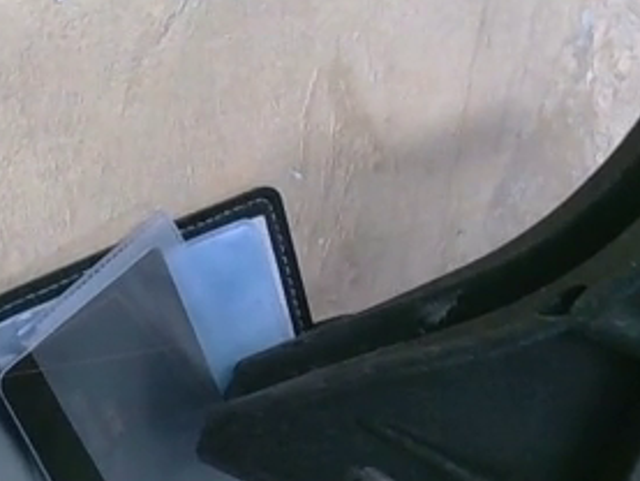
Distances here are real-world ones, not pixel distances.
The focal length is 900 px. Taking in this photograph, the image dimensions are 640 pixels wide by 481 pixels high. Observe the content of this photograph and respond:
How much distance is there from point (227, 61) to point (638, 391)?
0.398ft

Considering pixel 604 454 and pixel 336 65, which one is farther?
pixel 336 65

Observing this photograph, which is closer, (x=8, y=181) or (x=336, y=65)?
(x=8, y=181)

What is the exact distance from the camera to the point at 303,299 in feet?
0.780

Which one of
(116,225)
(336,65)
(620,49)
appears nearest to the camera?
(116,225)

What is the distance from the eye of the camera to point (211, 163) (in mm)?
221

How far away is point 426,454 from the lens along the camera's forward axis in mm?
176

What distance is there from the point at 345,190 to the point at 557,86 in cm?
11.9

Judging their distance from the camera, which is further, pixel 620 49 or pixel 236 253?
pixel 620 49

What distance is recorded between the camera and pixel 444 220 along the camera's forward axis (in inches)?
11.47

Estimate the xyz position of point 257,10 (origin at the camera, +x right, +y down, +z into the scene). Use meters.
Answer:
(-0.016, -0.057, 0.231)

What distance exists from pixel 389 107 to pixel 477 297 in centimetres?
8.4

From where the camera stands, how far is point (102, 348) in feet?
0.609

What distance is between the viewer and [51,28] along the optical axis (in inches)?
7.41

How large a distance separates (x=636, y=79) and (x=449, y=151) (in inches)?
5.05

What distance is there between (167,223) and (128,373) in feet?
0.118

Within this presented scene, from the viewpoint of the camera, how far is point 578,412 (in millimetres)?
170

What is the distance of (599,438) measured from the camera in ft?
0.556

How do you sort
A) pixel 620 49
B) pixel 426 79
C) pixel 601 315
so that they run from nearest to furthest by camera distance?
1. pixel 601 315
2. pixel 426 79
3. pixel 620 49

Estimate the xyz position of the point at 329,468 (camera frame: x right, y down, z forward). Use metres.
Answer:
(0.002, 0.047, 0.183)

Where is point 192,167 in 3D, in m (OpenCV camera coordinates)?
(-0.031, -0.017, 0.217)

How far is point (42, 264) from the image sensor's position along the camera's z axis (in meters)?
0.187

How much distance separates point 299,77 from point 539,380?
110mm
